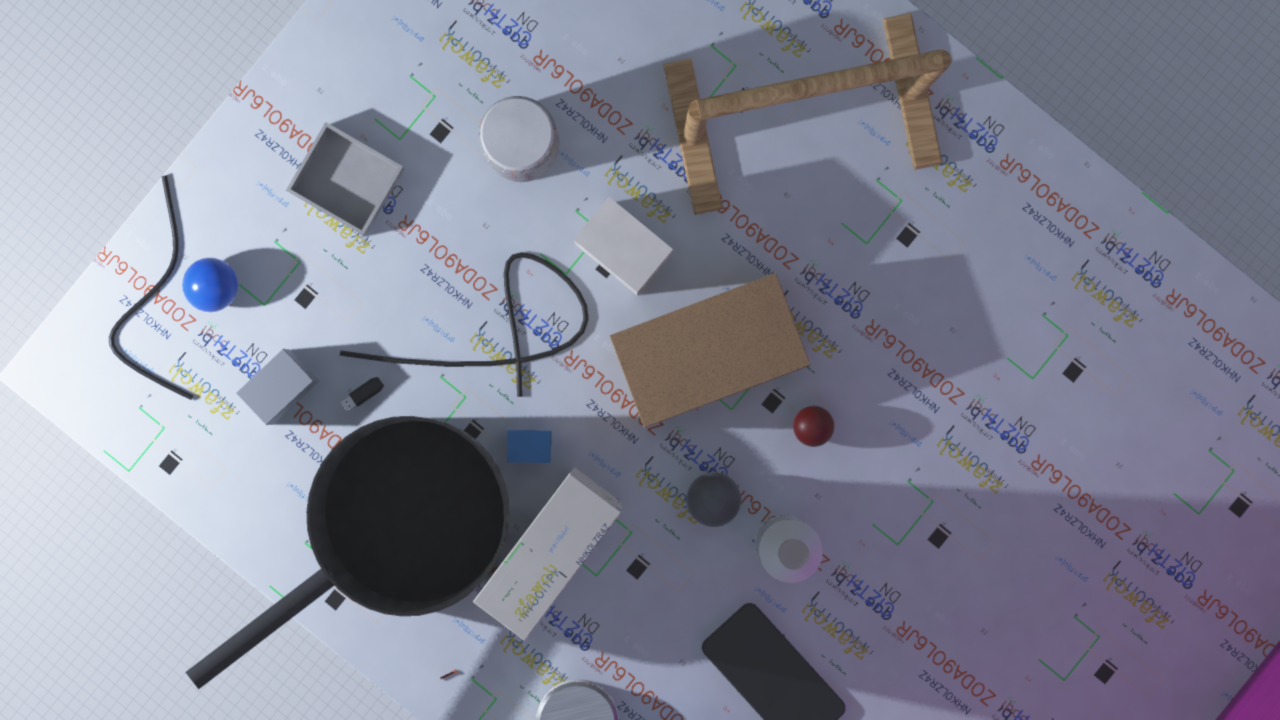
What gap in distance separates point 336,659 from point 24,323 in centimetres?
60.4

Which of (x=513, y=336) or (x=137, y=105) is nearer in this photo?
(x=513, y=336)

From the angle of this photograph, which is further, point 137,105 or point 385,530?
point 137,105

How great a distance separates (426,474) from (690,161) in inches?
16.71

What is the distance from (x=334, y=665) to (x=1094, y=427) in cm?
118.7

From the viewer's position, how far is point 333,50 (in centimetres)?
276.7

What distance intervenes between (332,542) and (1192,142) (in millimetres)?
1374

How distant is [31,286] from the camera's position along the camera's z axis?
350.1 centimetres

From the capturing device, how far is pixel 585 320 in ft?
9.049

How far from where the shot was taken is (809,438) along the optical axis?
2725 mm

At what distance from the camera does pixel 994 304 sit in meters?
2.765

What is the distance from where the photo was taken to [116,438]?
276.1 cm

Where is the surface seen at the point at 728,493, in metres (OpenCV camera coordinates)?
(0.090, 0.136, 2.710)

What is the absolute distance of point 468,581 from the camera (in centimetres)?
275.6

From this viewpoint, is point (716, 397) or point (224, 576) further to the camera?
point (224, 576)

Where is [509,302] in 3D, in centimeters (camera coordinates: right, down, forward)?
(-13.5, -6.0, 275.8)

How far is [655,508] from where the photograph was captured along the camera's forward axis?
9.059 feet
